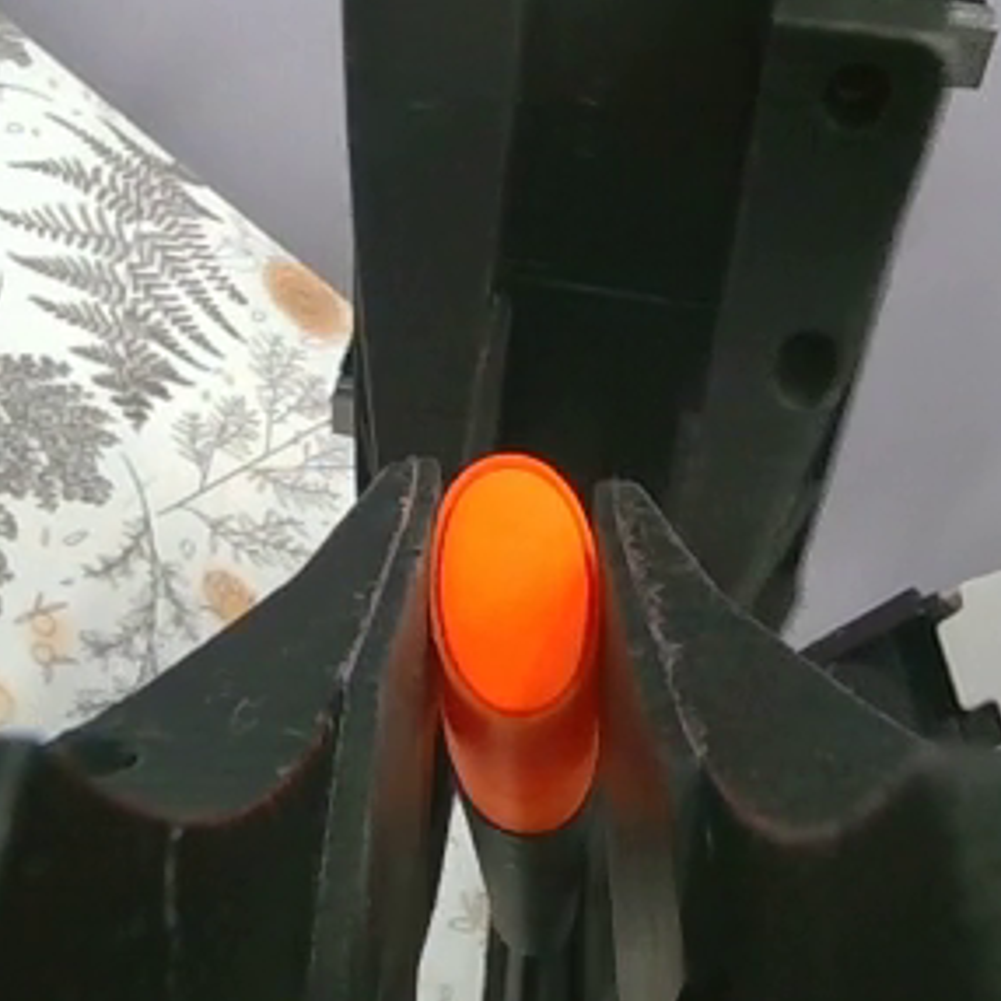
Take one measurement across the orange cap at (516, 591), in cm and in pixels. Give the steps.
Actual size ~ 3.5 cm
Endpoints: (516, 456), (516, 831)
Size in pixels = 831 - 456 = 375 px
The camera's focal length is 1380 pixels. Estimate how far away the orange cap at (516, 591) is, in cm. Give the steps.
Depth = focal length * actual size / size in pixels = 1380 * 3.5 / 375 = 12.9 cm
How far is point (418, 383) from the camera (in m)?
0.169
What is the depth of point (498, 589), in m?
0.120
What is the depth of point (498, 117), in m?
0.161
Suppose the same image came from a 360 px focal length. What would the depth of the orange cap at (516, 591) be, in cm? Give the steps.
Depth = focal length * actual size / size in pixels = 360 * 3.5 / 375 = 3.4 cm
